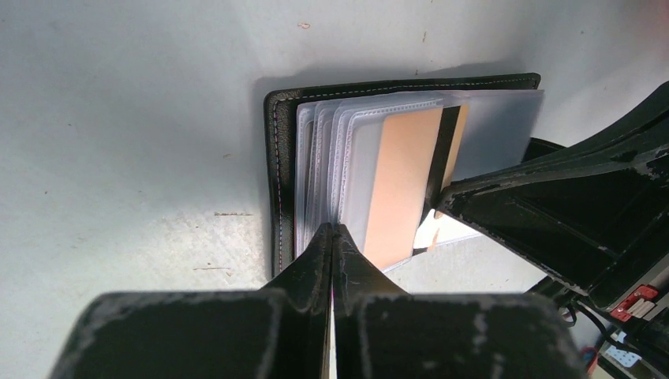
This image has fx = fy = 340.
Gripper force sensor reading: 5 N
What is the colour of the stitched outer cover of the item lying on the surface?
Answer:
Black
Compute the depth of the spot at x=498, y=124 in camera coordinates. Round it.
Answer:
18 centimeters.
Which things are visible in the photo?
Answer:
A card holder with clear sleeves, black gripper parts, cables and a pale surface
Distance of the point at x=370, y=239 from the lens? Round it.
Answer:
16 centimeters.
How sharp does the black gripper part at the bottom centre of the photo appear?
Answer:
The gripper part at the bottom centre appears blurred towards its nearest edge.
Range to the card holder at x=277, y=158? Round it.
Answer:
14 centimeters.
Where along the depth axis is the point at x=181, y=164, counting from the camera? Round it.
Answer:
12 centimeters.
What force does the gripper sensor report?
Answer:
The gripper force sensor reports 5 N.
